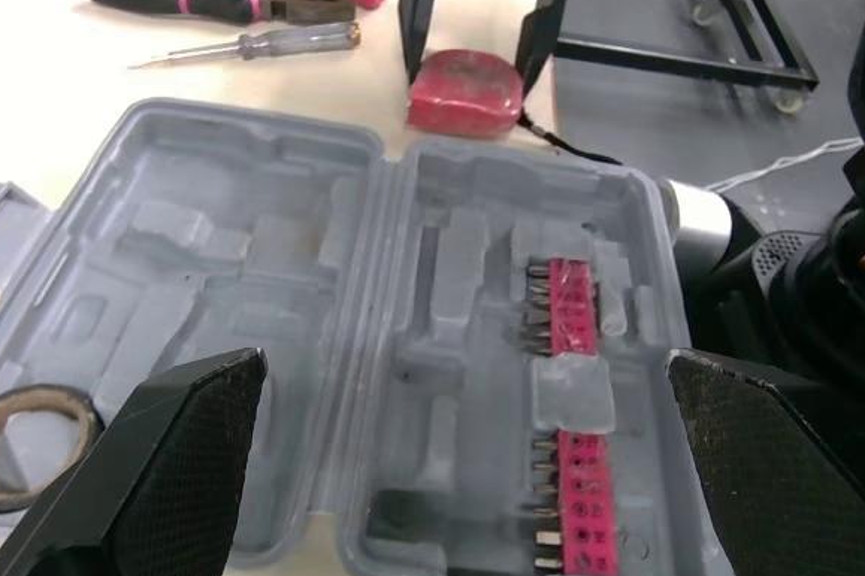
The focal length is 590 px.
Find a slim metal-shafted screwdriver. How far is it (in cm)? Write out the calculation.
Position in the image: (332, 36)
Endpoints: (168, 52), (358, 34)
Apparent size = √((358 - 168)² + (52 - 34)²) = 191 px
Real size ≈ 10.7 cm
Distance = focal length · real size / apparent size = 590 · 10.7 / 191 = 33.1 cm
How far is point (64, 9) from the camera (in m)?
0.339
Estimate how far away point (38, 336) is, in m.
0.208
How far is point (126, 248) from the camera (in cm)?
23.5
